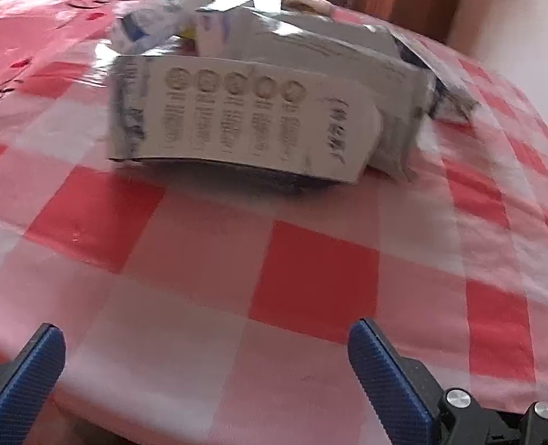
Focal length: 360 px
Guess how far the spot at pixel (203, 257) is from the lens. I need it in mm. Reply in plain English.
The distance from the camera to the spot at pixel (203, 257) is 152 mm.
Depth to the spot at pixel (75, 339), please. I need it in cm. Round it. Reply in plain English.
In camera coordinates, the spot at pixel (75, 339) has a depth of 11 cm.
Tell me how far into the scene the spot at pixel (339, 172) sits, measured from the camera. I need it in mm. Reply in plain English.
Measured from the camera, the spot at pixel (339, 172) is 177 mm away.
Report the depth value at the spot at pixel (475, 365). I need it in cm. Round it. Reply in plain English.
From where the picture was taken, the spot at pixel (475, 365) is about 14 cm away.
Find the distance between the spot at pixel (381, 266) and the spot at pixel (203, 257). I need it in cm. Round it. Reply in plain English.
The Euclidean distance from the spot at pixel (381, 266) to the spot at pixel (203, 257) measures 9 cm.
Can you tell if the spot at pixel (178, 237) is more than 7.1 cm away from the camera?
yes
